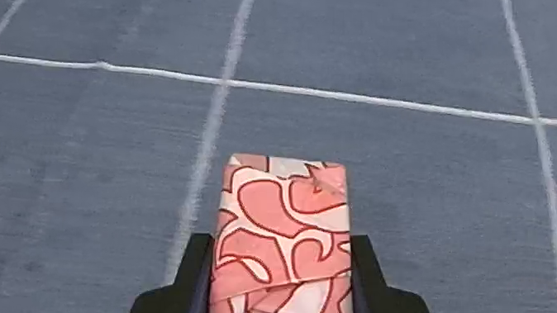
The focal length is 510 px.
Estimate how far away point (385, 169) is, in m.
0.17
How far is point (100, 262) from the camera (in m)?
0.15
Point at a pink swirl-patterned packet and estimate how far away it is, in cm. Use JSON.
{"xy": [283, 257], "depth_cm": 10.5}
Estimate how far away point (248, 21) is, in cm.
22.5
